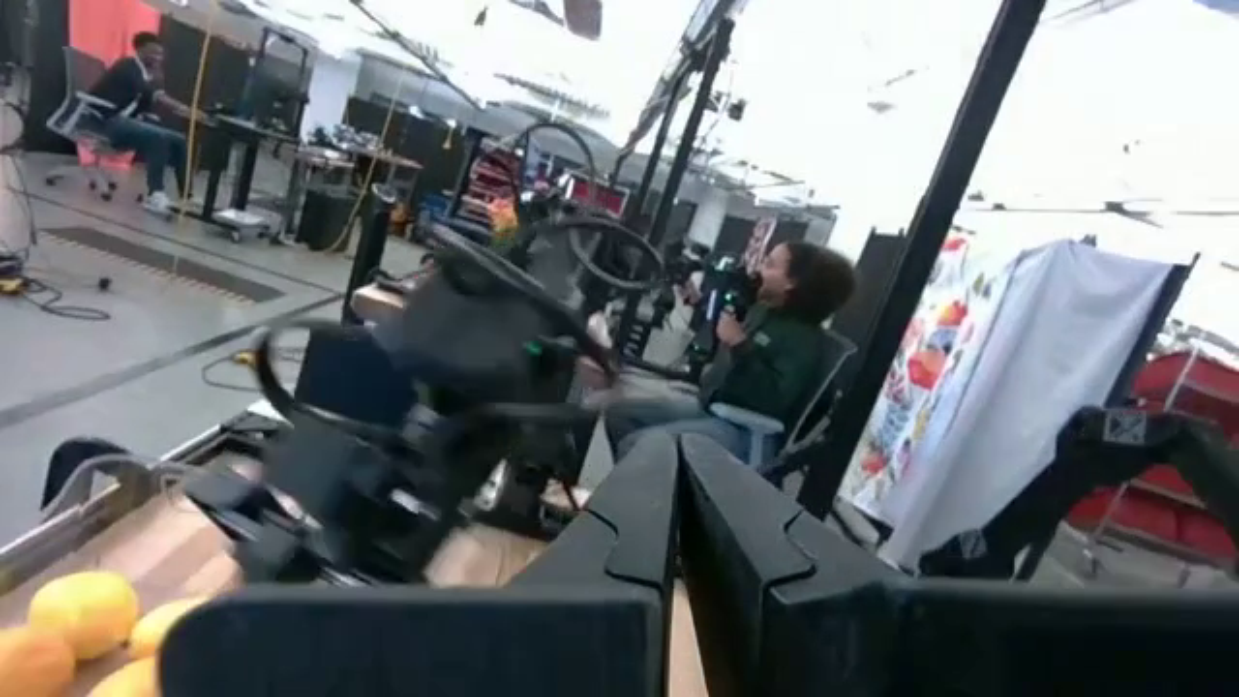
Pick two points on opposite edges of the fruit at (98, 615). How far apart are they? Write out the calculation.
Physical size ~ 6.7 cm
Edges: (50, 581), (127, 636)
Size in the image = sqrt((127 - 50)**2 + (636 - 581)**2) = 95 px
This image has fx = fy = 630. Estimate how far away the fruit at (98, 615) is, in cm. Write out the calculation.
Distance from the camera = focal length * physical size / size in the image = 630 * 6.7 / 95 = 44.4 cm
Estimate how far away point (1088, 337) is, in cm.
248.7
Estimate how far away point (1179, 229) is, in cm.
374.4
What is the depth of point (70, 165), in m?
5.272
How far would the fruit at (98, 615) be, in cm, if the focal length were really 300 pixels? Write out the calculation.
Distance from the camera = focal length * physical size / size in the image = 300 * 6.7 / 95 = 21.2 cm
